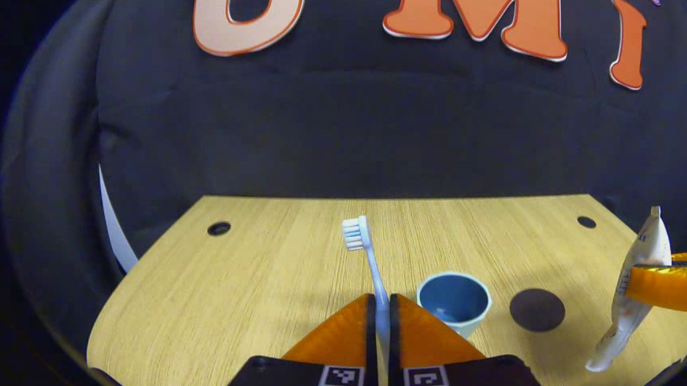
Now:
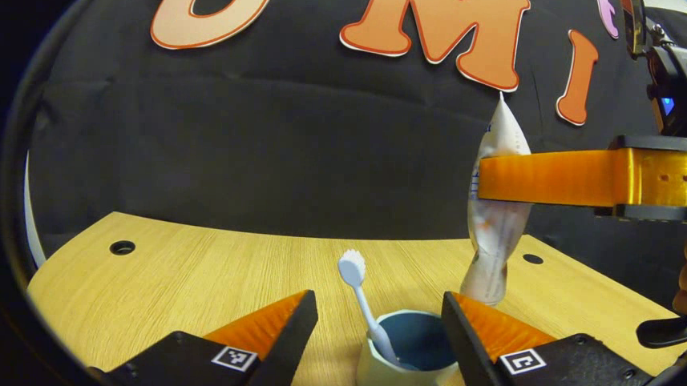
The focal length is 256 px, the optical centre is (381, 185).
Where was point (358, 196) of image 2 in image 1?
[423, 165]
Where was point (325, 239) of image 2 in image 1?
[396, 200]
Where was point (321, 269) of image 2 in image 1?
[392, 227]
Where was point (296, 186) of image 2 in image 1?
[367, 160]
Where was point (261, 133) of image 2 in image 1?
[331, 118]
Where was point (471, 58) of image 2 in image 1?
[516, 32]
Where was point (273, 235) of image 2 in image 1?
[351, 202]
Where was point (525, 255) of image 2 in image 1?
[579, 217]
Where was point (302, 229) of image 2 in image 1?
[376, 195]
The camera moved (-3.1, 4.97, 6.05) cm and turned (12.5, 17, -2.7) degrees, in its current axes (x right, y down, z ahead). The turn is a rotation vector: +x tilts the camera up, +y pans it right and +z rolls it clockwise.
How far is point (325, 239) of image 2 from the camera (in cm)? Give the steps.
Match in image 1: (396, 200)
Lens distortion: too large to triangulate
Estimated depth ≈ 51.7 cm
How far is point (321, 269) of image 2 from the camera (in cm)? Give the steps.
Match in image 1: (392, 227)
Lens distortion: too large to triangulate
Estimated depth ≈ 41.3 cm
